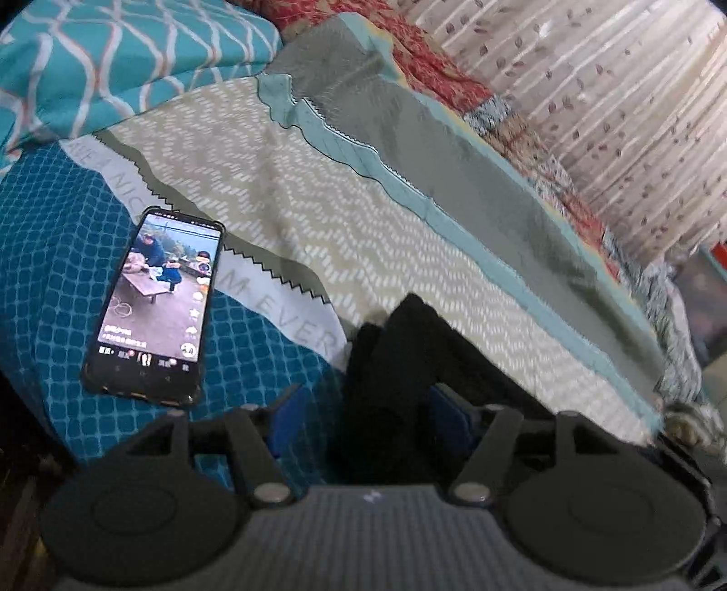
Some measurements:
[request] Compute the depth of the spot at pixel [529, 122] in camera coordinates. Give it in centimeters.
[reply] Roughly 106.6 centimeters
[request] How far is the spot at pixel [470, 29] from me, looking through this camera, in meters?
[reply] Roughly 0.881 meters
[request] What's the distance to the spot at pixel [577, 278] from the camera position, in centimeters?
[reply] Roughly 67.8 centimeters
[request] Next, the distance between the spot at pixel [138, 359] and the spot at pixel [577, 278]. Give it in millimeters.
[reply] Roughly 809 millimeters
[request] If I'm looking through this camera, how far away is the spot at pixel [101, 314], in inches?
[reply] Roughly 6.2 inches
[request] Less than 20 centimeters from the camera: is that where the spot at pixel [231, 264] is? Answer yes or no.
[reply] No
